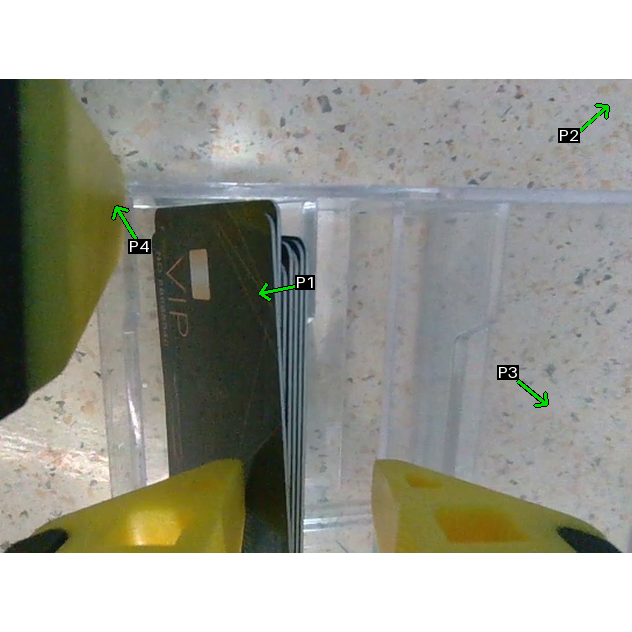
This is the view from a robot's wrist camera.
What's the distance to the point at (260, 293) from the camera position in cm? 8.3 centimeters
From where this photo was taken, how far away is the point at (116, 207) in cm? 7.2 centimeters
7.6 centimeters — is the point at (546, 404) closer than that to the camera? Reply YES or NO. NO
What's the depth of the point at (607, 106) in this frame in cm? 13.9 centimeters
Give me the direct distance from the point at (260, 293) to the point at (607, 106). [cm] 12.9 centimeters
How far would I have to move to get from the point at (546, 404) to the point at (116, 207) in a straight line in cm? 14.8 centimeters
